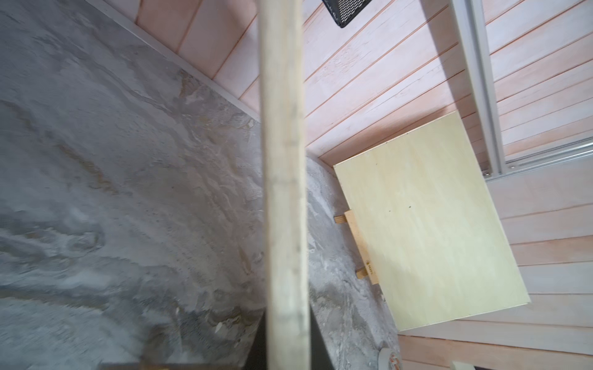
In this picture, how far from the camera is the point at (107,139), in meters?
Depth: 0.258 m.
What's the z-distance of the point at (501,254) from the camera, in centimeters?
46.1 cm, roughly.
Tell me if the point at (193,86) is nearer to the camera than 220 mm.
No.
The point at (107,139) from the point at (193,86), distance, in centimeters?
It comes to 16.6 cm.
